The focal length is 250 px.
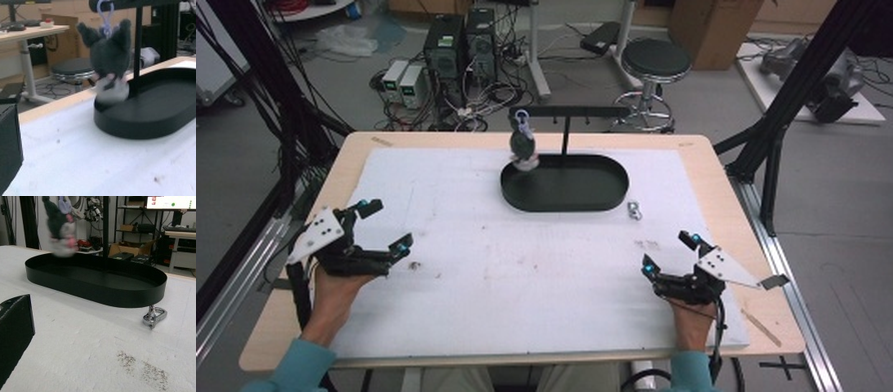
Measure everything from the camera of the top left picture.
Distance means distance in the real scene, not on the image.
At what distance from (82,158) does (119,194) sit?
0.264ft

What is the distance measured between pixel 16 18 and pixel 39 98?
693 mm

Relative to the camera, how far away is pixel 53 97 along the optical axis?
219.1 cm

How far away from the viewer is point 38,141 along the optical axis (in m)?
0.373

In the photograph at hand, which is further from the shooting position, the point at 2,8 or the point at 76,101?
the point at 2,8

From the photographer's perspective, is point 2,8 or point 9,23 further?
point 2,8

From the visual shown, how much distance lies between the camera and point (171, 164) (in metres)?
0.300

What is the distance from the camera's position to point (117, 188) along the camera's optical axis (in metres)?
0.269

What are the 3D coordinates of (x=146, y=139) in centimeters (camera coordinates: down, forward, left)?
(5.8, 35.2, -7.0)

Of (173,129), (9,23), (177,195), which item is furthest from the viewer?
(9,23)

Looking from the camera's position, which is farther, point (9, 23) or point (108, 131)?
point (9, 23)

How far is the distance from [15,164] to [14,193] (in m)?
0.210

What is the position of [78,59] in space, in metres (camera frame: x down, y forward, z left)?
(-0.239, 1.573, 0.115)

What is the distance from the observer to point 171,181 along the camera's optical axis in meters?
0.272

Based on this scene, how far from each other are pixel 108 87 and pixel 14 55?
175.4cm

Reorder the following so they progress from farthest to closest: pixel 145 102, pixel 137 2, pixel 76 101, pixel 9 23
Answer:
1. pixel 9 23
2. pixel 76 101
3. pixel 145 102
4. pixel 137 2

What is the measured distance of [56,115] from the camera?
1.468 ft

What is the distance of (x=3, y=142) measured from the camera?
84 mm

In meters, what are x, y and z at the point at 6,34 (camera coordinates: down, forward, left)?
(-0.383, 1.543, 0.545)

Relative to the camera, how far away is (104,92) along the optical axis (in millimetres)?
404

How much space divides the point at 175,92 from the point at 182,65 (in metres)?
0.235

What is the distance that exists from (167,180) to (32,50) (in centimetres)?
236.7

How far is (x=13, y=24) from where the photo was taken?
5.762 feet
